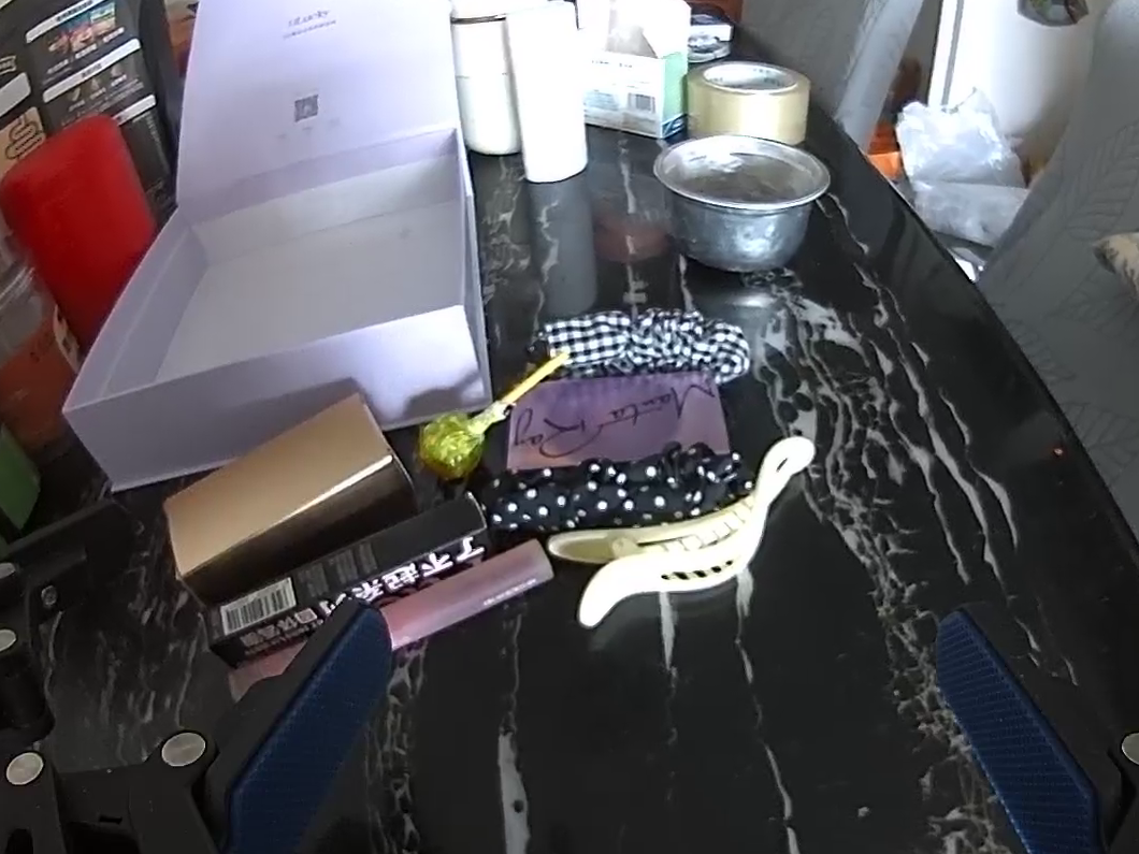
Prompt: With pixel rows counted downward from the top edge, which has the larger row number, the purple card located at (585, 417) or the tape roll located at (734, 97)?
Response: The purple card.

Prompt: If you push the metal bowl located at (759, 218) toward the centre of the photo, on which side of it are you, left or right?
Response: Right.

